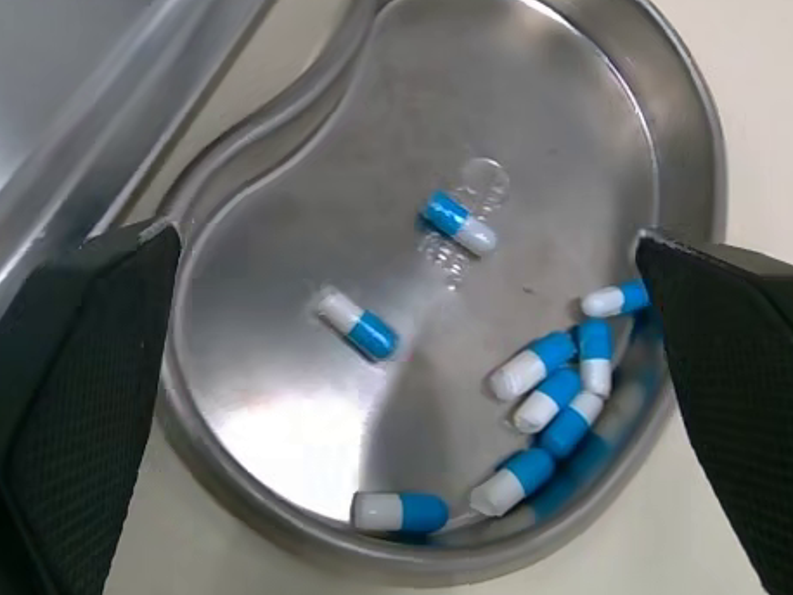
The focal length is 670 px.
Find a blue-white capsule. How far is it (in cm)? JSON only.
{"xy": [445, 213], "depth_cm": 17.3}
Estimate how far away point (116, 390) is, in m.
0.074
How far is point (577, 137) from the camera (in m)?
0.201
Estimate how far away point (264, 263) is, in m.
0.158
